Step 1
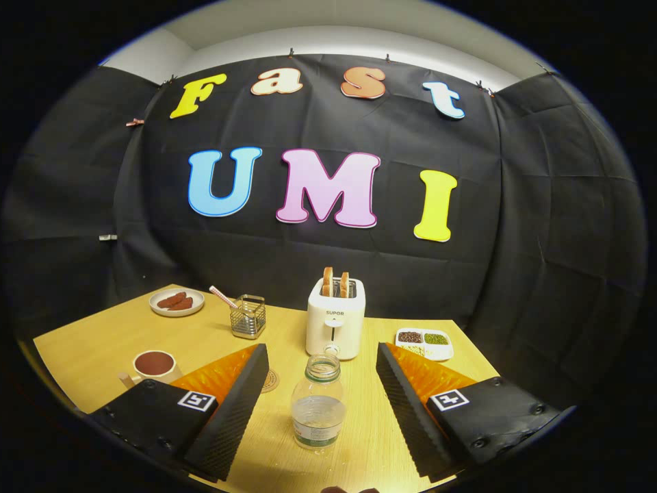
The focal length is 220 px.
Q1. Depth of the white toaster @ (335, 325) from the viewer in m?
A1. about 0.388 m

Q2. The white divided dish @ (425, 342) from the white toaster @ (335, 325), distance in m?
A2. about 0.254 m

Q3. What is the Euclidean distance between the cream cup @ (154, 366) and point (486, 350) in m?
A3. about 1.108 m

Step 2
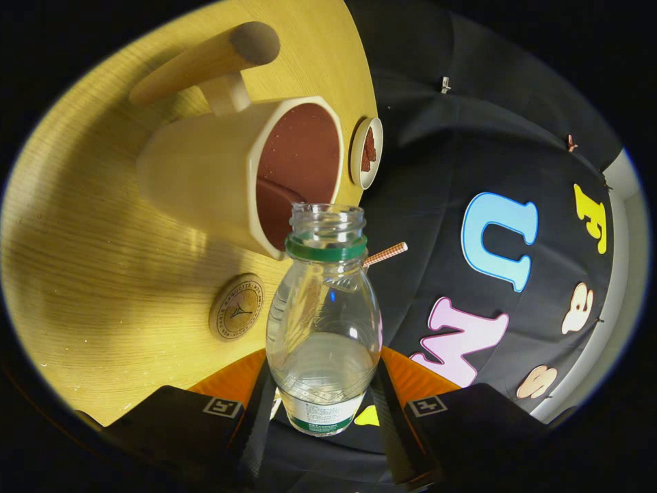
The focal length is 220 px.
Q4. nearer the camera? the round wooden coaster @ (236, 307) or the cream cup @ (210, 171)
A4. the cream cup

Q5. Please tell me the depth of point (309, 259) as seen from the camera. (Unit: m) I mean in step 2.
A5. about 0.086 m

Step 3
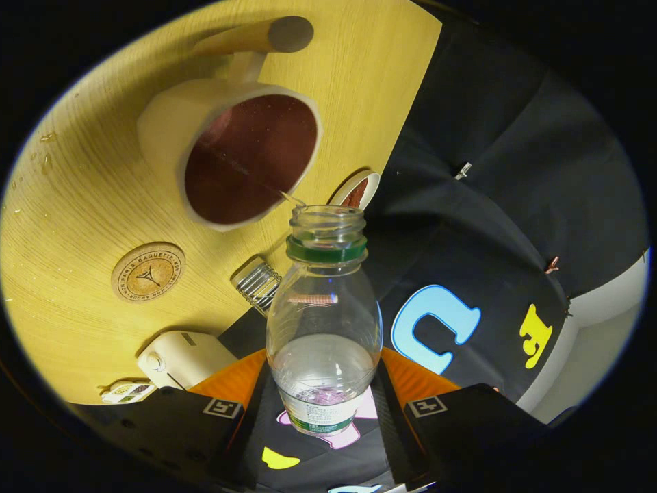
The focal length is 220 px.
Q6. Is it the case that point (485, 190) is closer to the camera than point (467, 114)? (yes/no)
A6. no

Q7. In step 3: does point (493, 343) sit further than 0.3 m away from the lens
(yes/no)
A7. yes

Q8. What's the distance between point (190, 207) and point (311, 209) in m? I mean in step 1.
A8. about 0.482 m

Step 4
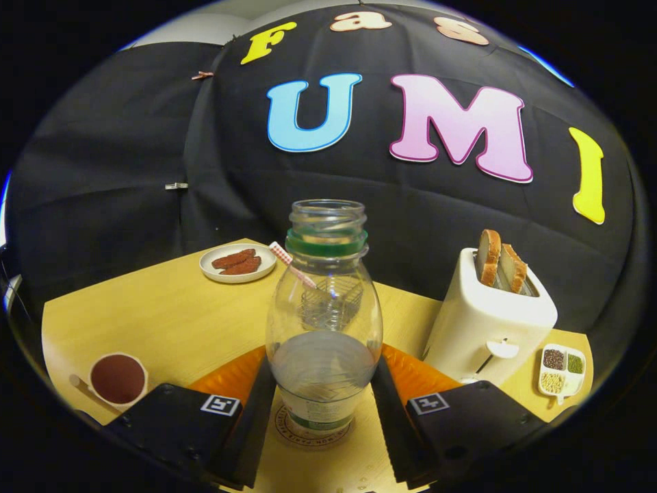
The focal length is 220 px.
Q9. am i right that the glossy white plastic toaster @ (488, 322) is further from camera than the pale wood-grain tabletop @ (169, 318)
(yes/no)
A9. no

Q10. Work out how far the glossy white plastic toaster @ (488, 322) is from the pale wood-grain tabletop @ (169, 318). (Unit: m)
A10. about 0.472 m

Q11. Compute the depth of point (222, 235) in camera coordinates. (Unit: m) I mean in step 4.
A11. about 0.852 m

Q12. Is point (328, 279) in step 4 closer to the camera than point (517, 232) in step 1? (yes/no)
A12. yes

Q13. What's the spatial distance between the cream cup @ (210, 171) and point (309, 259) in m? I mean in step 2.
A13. about 0.052 m

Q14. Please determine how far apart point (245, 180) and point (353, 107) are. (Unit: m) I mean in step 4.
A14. about 0.455 m

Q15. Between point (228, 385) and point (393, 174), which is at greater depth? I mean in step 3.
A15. point (393, 174)

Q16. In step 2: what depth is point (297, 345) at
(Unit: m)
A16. about 0.086 m

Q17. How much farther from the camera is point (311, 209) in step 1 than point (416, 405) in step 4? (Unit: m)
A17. 0.667 m

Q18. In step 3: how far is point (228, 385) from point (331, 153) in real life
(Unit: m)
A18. about 0.375 m

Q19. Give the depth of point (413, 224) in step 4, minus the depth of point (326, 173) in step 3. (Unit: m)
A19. 0.095 m

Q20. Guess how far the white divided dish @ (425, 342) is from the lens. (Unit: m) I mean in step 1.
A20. about 0.459 m

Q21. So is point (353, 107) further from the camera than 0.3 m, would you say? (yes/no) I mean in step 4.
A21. yes

